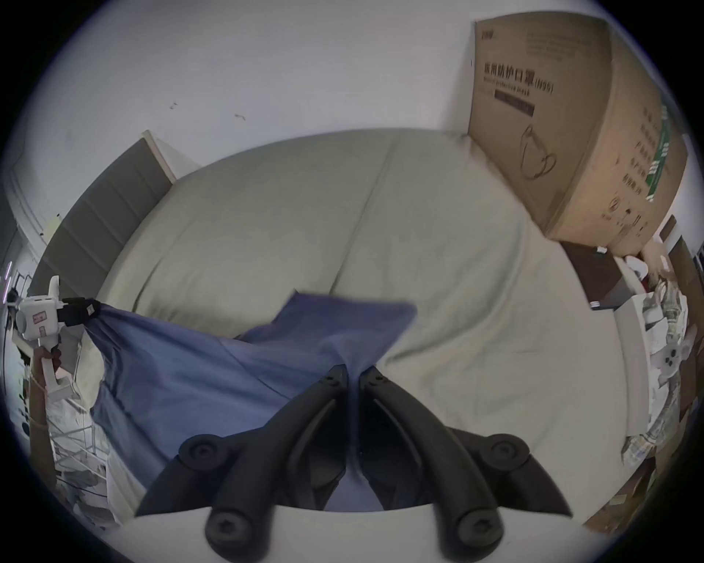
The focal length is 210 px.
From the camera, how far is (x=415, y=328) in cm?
24.6

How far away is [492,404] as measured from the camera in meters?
0.180

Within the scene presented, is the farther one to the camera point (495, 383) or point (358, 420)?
point (495, 383)

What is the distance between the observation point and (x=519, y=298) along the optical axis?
244 mm

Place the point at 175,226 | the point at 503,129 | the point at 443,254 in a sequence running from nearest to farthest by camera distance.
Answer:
the point at 443,254, the point at 503,129, the point at 175,226

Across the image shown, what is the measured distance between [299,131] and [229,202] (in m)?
0.471

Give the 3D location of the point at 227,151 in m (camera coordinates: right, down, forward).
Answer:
(-0.591, -0.620, 0.746)

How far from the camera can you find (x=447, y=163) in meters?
0.460

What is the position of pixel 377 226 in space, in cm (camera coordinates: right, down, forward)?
(4.4, -9.4, 34.6)

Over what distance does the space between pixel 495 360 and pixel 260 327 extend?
306mm

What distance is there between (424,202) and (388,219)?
0.090 metres

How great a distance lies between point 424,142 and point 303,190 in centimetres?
43.8

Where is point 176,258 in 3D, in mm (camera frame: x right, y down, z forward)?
(-432, -57, 392)

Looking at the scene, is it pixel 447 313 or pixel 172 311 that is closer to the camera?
pixel 447 313

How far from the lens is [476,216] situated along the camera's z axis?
0.339m

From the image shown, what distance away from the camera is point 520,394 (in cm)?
17.7

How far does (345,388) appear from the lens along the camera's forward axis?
0.085m

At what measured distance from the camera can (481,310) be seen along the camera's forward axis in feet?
0.801

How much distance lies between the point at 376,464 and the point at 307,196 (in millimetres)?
458

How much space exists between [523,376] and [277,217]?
1.635ft

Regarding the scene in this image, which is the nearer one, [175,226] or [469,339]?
[469,339]

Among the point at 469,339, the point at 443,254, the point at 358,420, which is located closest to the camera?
the point at 358,420

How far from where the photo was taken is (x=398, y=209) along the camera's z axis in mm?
366
